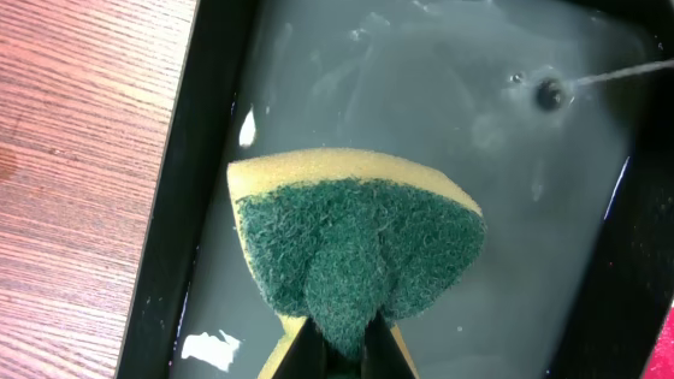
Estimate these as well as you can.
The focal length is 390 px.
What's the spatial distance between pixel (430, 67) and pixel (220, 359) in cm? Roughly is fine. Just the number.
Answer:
16
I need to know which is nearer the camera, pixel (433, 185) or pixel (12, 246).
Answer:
pixel (433, 185)
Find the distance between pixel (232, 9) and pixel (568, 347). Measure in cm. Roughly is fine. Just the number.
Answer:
20
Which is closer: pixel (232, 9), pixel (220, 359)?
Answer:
pixel (232, 9)
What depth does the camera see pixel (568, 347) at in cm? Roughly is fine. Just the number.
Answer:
17
